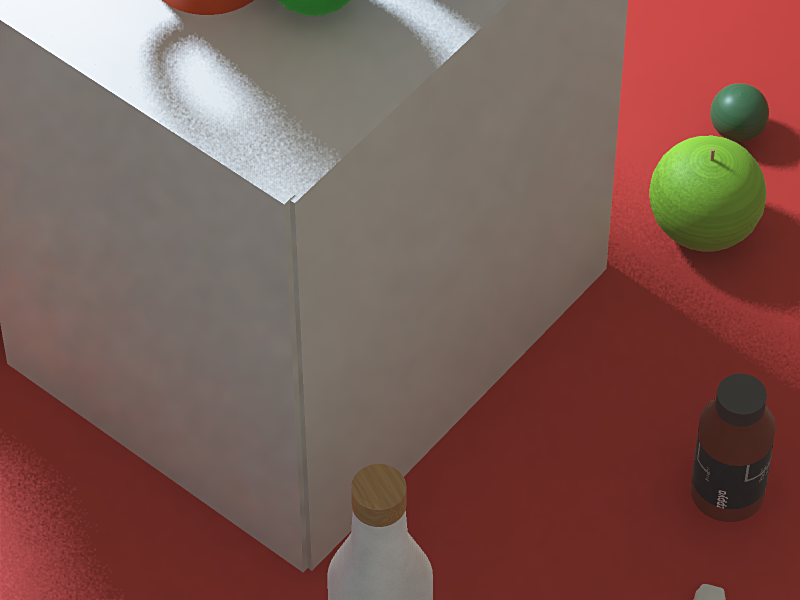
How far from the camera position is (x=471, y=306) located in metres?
1.960

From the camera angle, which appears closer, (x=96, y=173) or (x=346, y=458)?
(x=96, y=173)

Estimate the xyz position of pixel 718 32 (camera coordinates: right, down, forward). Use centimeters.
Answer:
(22.3, -18.7, 224.0)

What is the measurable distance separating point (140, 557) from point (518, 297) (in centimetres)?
28.7

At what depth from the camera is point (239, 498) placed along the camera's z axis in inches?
77.45

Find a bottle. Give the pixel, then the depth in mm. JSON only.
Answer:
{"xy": [733, 450], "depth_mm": 1937}

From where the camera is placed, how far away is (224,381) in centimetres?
187.2

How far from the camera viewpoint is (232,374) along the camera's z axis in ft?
6.099

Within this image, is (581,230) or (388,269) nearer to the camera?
(388,269)

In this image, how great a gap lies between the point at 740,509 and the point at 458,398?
19.1 cm

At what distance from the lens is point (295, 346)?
70.45 inches

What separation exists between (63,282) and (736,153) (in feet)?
1.505

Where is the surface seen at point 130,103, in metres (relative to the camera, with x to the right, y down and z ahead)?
(-0.145, -0.106, 1.724)

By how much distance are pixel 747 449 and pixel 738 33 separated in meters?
0.411

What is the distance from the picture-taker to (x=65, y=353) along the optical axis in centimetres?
199.9

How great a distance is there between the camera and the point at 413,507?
200.5cm

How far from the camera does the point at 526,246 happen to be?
1981mm

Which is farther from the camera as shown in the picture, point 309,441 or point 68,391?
point 68,391
